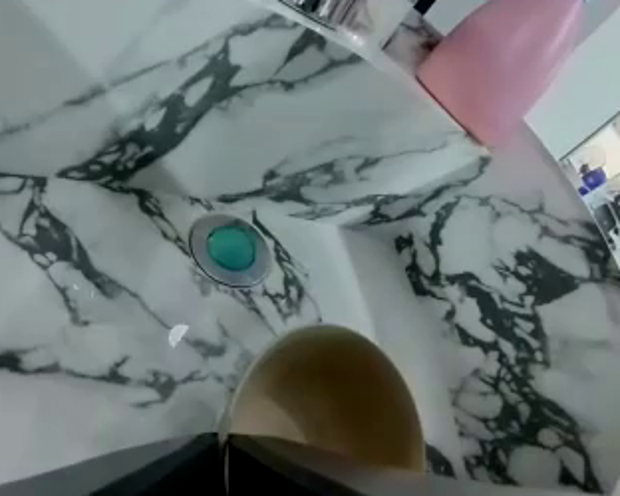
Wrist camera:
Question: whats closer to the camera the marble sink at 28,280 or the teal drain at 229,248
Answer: The marble sink

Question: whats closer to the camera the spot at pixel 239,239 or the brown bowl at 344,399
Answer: The brown bowl at 344,399

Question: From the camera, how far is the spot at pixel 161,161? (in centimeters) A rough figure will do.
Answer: 17 centimeters

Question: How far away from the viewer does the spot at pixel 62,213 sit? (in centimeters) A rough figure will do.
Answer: 14 centimeters

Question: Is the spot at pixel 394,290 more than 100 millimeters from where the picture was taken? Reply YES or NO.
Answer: YES

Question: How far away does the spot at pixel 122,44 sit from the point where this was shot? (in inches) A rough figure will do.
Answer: 4 inches

